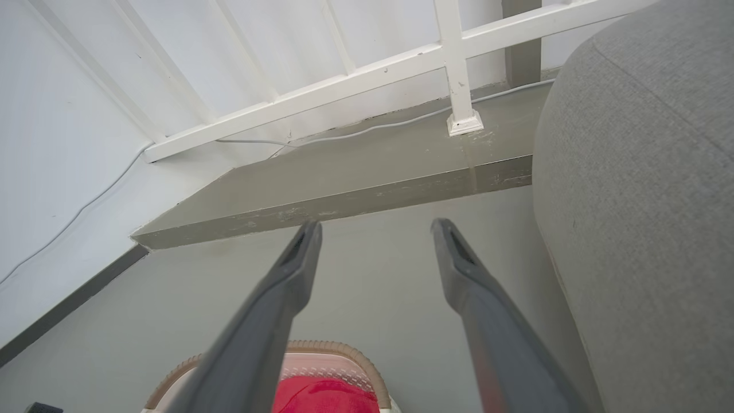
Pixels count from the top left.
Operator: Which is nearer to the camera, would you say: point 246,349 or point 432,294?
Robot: point 246,349
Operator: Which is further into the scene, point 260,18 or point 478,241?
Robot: point 260,18
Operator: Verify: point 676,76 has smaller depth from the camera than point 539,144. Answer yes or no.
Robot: yes
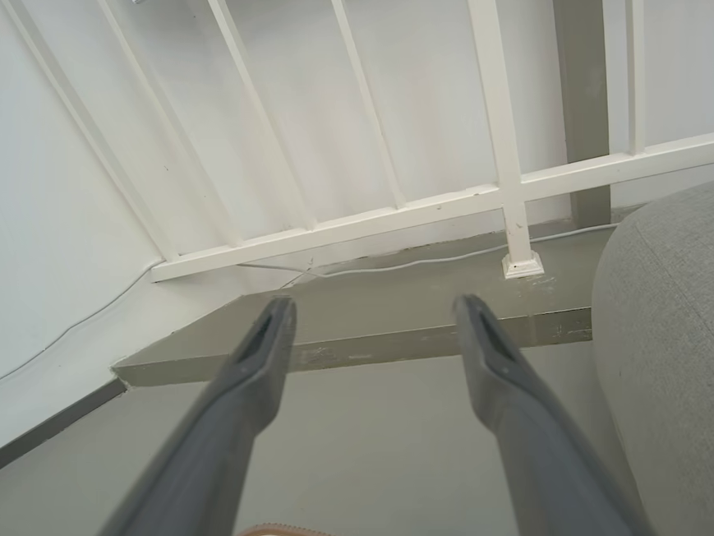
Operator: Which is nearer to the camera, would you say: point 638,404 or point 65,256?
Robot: point 638,404
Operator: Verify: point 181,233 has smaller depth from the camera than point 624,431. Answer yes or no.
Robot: no
